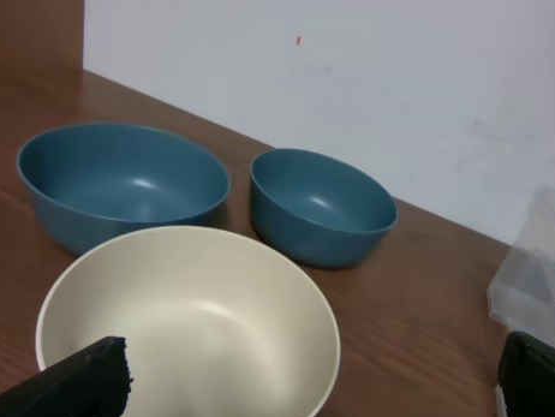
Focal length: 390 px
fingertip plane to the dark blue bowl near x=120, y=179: 12.1 inches
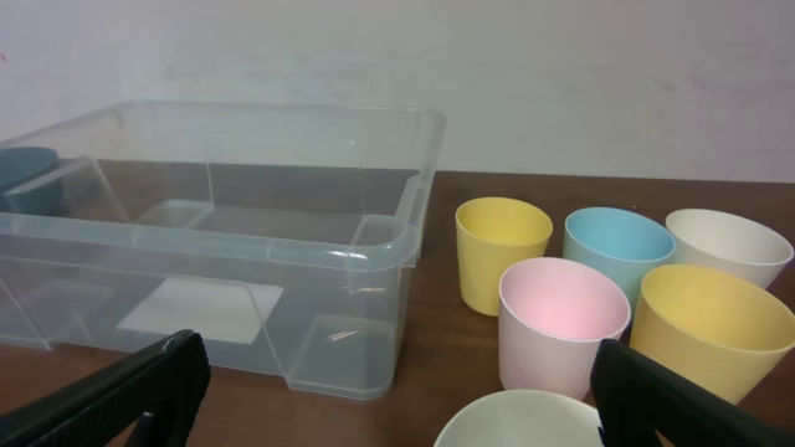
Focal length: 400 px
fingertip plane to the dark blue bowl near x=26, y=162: 10.6 inches
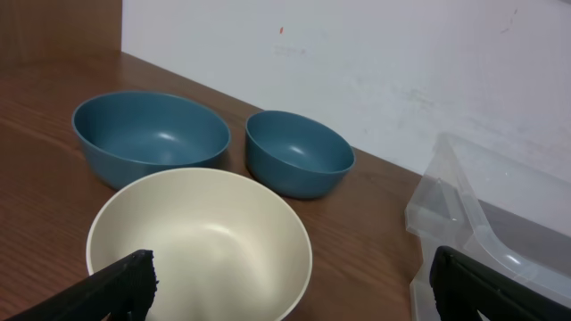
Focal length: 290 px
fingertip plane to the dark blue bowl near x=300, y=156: 14.8 inches
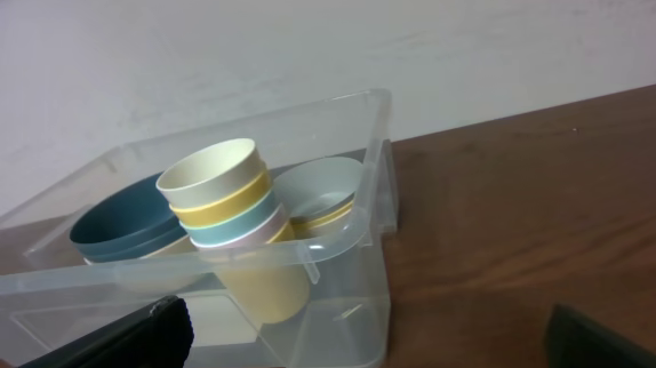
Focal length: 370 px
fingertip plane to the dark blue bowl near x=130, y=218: 12.2 inches
